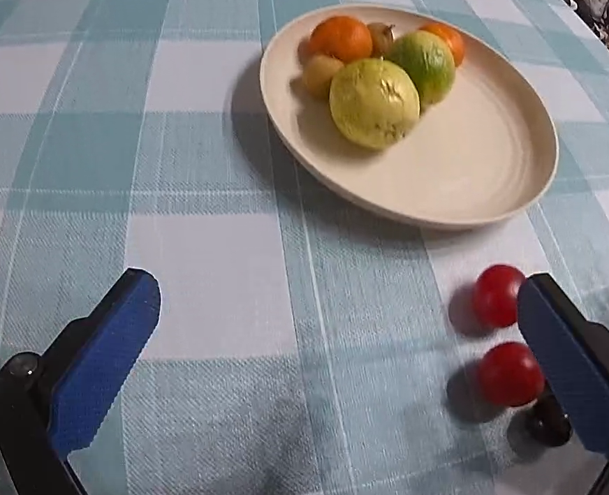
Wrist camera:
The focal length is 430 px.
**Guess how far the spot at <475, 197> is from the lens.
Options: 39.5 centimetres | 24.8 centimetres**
24.8 centimetres

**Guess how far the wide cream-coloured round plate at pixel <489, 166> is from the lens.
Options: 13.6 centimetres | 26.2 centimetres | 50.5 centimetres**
26.2 centimetres

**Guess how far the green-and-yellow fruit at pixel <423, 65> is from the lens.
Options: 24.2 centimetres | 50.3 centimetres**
24.2 centimetres

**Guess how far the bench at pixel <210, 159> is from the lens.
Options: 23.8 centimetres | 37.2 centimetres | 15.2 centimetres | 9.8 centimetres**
23.8 centimetres

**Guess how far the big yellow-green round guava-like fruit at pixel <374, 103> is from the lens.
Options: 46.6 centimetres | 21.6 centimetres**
21.6 centimetres

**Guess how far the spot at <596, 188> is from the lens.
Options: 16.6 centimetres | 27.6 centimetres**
27.6 centimetres

